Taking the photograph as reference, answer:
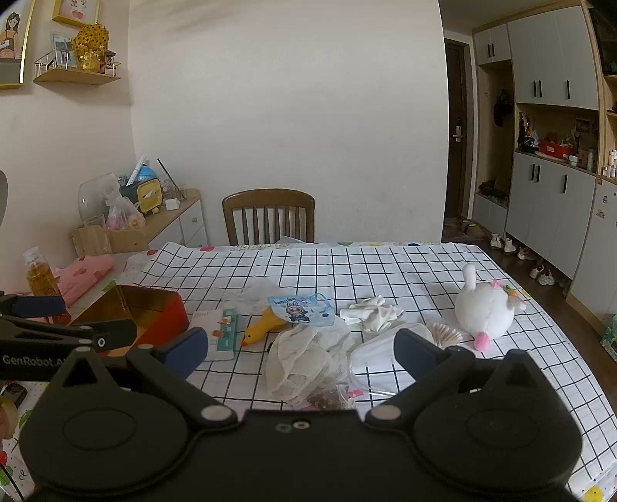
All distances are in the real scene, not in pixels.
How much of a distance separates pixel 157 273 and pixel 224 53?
42.59 inches

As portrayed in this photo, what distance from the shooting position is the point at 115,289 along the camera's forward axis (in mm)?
496

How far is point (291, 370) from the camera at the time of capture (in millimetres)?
332

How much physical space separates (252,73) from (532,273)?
7.998ft

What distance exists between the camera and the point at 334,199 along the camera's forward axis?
1378 millimetres

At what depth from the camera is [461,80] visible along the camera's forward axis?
2.303 meters

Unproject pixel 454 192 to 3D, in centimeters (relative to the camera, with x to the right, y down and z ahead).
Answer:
(170.7, -80.7, 286.0)

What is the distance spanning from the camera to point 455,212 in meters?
2.946

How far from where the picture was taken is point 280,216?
1355mm

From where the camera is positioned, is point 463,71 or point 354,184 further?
point 463,71

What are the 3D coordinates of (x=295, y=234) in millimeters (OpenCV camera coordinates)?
(-36, -139, 1339)

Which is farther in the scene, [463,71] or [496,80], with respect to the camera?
[463,71]

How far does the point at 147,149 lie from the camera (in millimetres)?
1230

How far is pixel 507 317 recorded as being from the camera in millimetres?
358

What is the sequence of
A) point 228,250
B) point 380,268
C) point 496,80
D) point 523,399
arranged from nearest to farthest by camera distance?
point 523,399 < point 380,268 < point 228,250 < point 496,80

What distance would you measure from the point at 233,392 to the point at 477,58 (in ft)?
11.196

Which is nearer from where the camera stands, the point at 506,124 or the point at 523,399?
the point at 523,399

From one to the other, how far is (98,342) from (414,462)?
0.522 ft

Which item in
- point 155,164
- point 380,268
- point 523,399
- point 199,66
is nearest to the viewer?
point 523,399

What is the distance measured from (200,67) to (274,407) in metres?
1.410

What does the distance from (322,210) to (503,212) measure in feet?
6.662

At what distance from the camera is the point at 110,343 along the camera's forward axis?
139 millimetres

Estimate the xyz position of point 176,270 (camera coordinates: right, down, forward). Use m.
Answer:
(-0.320, 0.015, 0.675)
